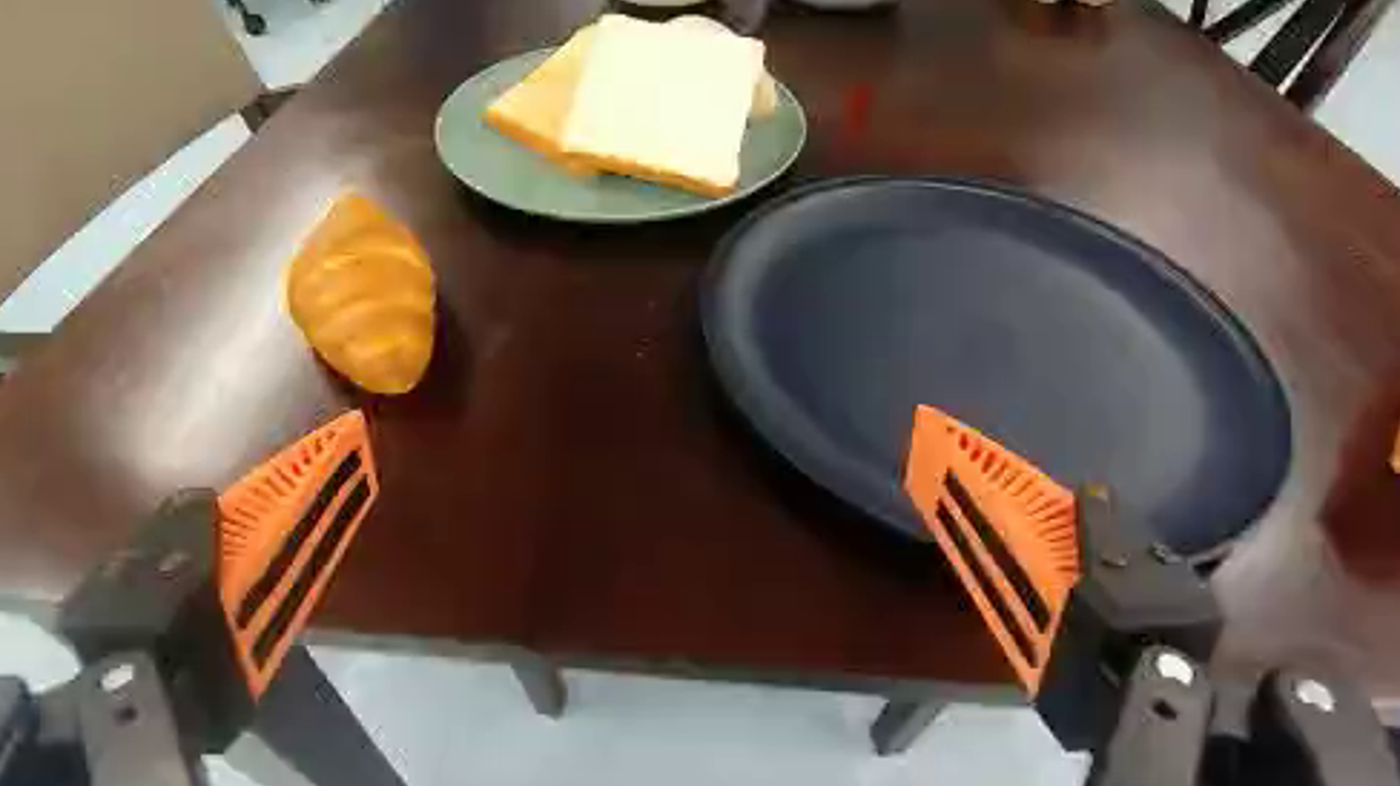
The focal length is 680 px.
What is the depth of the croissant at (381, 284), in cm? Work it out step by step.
Actual size ~ 7.1 cm
Endpoints: (324, 361), (415, 239)
Size in pixels = sqrt((415 - 324)**2 + (361 - 239)**2) = 152 px
Depth = focal length * actual size / size in pixels = 680 * 7.1 / 152 = 31.8 cm
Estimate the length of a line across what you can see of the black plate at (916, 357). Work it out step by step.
Actual size ~ 25.3 cm
Endpoints: (705, 344), (1275, 380)
Size in pixels = sqrt((1275 - 705)**2 + (380 - 344)**2) = 571 px
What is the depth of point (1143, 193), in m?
0.438
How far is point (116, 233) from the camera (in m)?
1.605
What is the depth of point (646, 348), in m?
0.335
